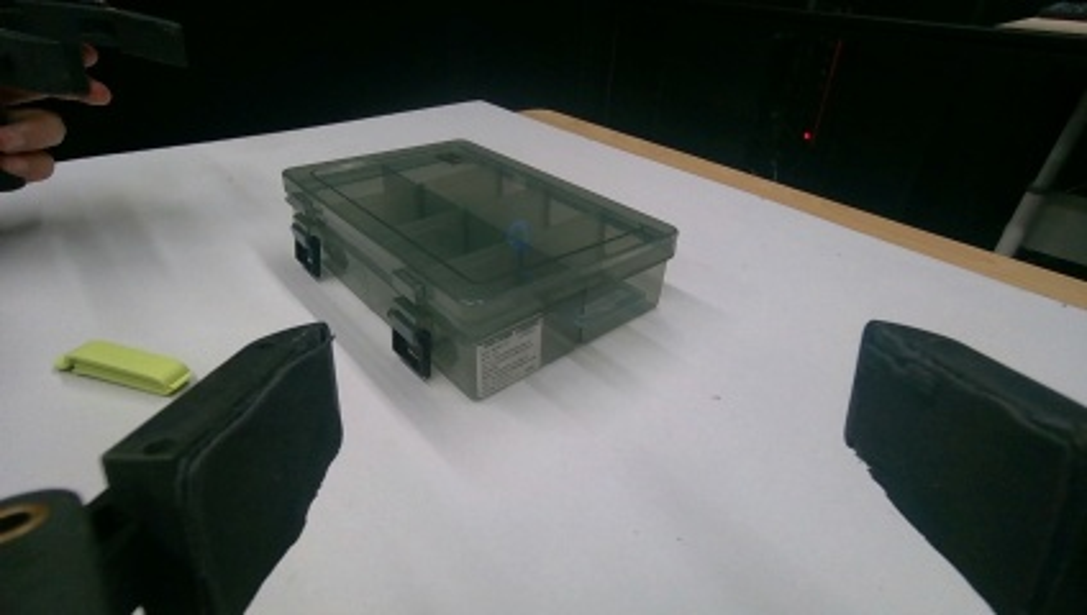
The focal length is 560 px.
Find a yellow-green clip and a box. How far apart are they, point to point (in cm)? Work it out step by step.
Yellow-green clip: at (126, 365), depth ≈ 23.6 cm
Box: at (508, 293), depth ≈ 22.0 cm
Gap across the image ≈ 16.7 cm
Depth gap = 23.6 - 22.0 = 1.6 cm
Distance = sqrt(gap across the image^2 + depth gap^2) = sqrt(16.7^2 + 1.6^2) = 16.8 cm
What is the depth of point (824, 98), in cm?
181.7
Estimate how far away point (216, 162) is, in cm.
47.8
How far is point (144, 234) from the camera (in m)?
0.360
